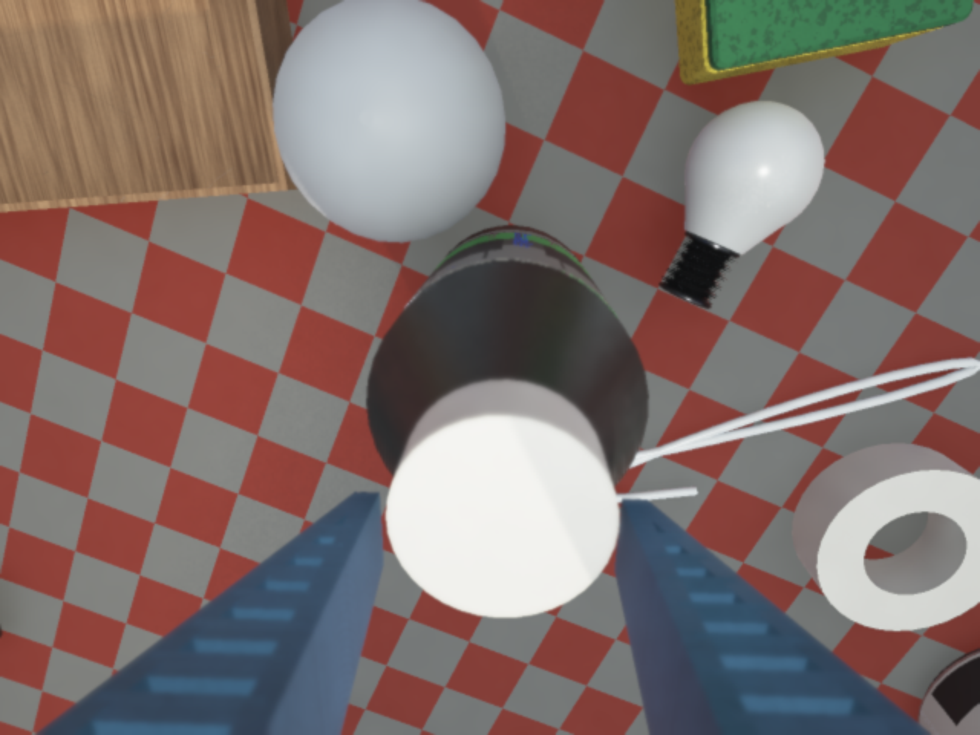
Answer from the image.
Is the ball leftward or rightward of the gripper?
left
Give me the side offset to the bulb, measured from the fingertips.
59 mm to the right
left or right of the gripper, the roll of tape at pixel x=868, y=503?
right
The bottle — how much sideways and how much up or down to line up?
1 mm to the right, 25 mm up
